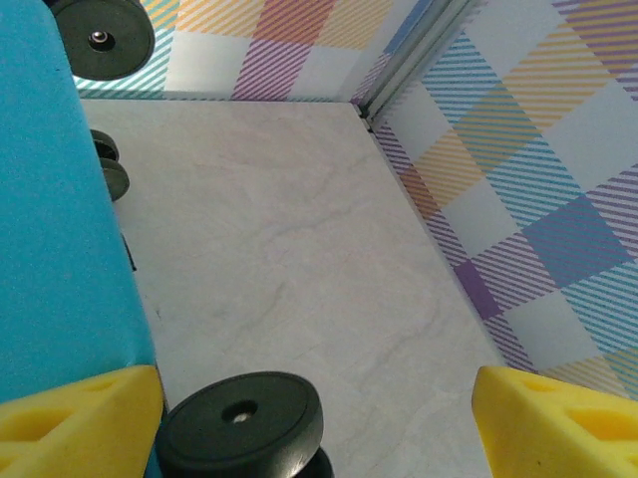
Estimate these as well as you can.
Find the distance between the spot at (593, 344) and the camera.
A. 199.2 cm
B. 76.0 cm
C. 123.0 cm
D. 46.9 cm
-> D. 46.9 cm
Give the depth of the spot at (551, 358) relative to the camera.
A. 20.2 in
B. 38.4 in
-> A. 20.2 in
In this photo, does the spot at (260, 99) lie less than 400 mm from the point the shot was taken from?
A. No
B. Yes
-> A. No
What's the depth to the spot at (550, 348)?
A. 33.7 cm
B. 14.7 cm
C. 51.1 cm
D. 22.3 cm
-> C. 51.1 cm
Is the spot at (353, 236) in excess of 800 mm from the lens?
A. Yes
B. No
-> B. No
